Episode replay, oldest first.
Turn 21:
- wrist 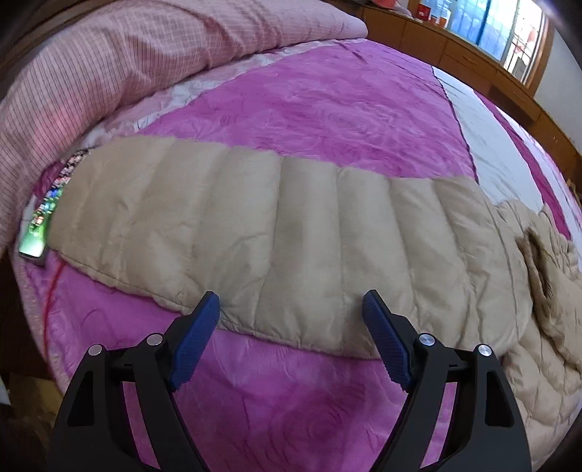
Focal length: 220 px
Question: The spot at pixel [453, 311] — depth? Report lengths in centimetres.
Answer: 11.1 centimetres

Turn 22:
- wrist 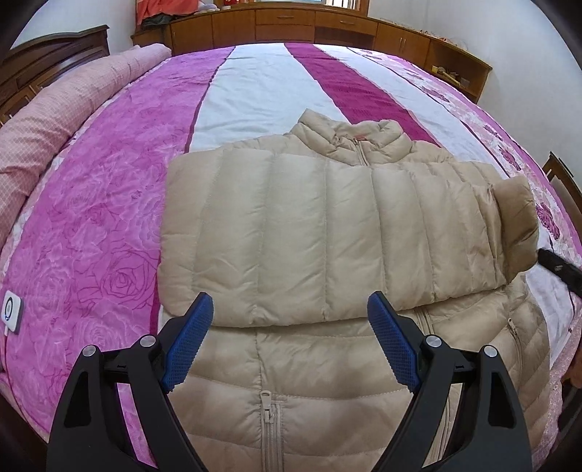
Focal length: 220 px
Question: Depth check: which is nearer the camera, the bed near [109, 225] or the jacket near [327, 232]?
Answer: The jacket

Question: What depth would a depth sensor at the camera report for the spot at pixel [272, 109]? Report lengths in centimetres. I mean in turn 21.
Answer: 24.9 centimetres

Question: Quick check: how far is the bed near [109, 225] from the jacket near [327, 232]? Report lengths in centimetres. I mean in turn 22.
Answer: 27.6 centimetres

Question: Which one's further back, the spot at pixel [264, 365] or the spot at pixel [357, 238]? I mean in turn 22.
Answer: The spot at pixel [357, 238]

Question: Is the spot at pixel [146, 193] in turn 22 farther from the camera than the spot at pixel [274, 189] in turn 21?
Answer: Yes

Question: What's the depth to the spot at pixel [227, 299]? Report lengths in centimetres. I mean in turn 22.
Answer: 15.0 centimetres

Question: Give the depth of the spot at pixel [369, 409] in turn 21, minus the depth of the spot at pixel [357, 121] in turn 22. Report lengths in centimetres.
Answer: -27.5 centimetres

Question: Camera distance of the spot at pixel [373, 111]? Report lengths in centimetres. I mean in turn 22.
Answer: 39.9 centimetres

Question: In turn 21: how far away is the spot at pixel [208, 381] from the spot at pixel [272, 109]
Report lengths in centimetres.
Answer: 28.3 centimetres

